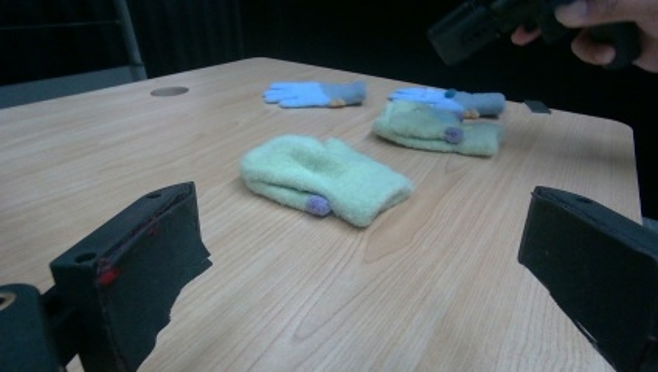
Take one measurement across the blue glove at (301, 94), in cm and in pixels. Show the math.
True span ≈ 13.1 cm
Edge pixels: (264, 95), (365, 93)
Span in the image = √((365 − 264)² + (95 − 93)²) = 101 px
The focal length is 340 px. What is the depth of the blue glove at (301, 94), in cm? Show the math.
Depth = focal length × true span / span in the image = 340 × 13.1 / 101 = 44.1 cm
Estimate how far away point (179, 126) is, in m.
0.357
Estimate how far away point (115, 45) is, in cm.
149.6
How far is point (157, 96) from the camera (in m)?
0.446
